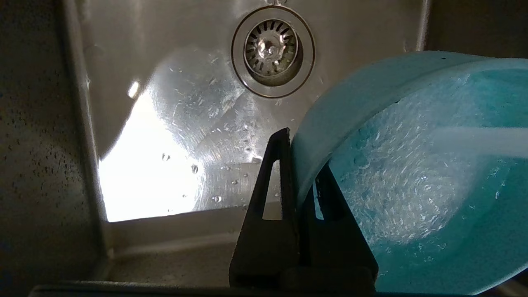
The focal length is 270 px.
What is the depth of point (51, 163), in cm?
26.4
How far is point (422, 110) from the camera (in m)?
0.14
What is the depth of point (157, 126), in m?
0.35
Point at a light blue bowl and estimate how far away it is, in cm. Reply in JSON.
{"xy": [437, 200], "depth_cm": 16.4}
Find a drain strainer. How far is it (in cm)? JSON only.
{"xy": [272, 50], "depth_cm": 36.2}
